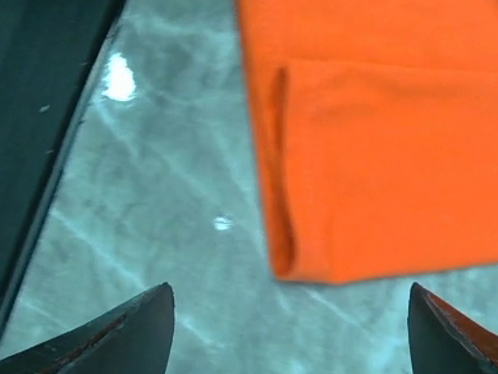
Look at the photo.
Prompt: What's the lateral misalignment of the cloth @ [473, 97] relative to the jaws?
Response: 0.092 m to the right

Prompt: Measured only along the gripper's pointing direction, how far away from the fingertips is the cloth?
Response: 0.144 m

